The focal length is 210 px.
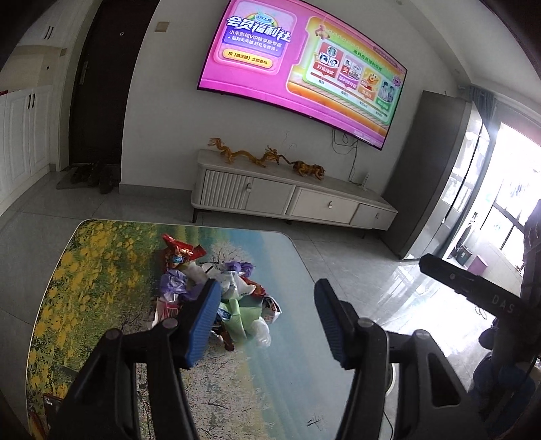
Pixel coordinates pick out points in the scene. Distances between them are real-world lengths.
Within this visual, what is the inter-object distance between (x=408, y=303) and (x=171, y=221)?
1804 millimetres

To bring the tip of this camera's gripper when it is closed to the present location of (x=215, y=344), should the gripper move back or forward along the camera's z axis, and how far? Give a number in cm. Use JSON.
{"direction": "forward", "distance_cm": 15.0}

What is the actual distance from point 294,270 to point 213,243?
20.1 cm

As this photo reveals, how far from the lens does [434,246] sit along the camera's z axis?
1863 mm

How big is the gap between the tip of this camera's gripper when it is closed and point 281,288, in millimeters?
310

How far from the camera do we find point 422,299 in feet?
4.33

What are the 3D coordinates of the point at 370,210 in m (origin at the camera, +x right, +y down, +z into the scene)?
(0.896, -0.154, 1.652)

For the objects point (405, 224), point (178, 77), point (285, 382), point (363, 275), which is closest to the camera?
point (285, 382)

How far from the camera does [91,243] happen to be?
0.34m

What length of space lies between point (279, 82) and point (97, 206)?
1.50 m

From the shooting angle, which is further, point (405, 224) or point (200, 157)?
point (405, 224)

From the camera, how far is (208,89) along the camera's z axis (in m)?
1.02

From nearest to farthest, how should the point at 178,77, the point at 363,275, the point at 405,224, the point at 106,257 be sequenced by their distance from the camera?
1. the point at 106,257
2. the point at 178,77
3. the point at 363,275
4. the point at 405,224

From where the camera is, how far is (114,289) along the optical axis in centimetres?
28.8

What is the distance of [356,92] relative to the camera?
4.025 ft

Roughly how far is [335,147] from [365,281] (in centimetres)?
108.0

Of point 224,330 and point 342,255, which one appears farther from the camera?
point 342,255

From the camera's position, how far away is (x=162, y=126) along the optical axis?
1129 millimetres

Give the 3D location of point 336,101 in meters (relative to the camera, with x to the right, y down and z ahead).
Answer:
(0.501, -0.914, 1.249)

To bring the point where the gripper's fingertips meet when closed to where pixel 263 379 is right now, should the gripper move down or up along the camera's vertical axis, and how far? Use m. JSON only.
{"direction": "down", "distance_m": 0.192}

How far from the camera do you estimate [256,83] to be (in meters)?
1.07

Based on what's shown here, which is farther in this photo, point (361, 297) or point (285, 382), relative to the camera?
point (361, 297)

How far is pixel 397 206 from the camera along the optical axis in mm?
1825

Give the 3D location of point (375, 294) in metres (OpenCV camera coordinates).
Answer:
(0.734, 0.454, 1.231)

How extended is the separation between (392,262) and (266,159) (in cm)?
144.4

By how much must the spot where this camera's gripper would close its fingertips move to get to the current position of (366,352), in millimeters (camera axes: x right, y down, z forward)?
(35, 9, -73)

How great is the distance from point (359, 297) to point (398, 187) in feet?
4.35
